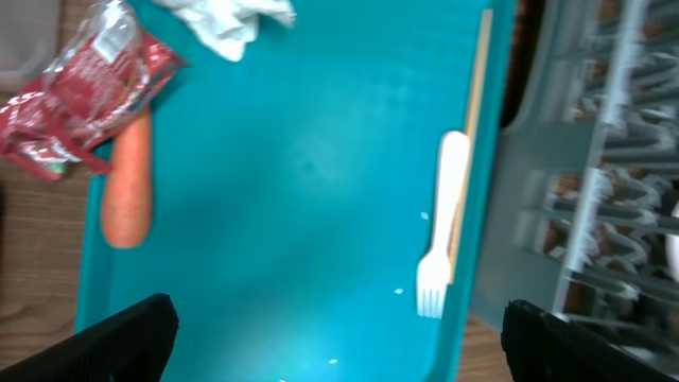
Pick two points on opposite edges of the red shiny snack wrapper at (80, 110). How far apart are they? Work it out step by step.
Physical size ≈ 11.9 cm
Edge pixels: (26, 170), (150, 34)
Size in the image = √((150 − 26)² + (170 − 34)²) = 184 px
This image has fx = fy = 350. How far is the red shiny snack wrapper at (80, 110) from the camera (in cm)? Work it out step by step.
Distance from the camera = focal length × physical size ÷ size in the image = 350 × 11.9 ÷ 184 = 22.6 cm
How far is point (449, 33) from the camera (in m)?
0.29
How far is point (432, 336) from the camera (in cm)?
30.9
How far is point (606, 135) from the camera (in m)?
0.22
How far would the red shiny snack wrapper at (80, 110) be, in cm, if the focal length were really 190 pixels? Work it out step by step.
Distance from the camera = focal length × physical size ÷ size in the image = 190 × 11.9 ÷ 184 = 12.3 cm
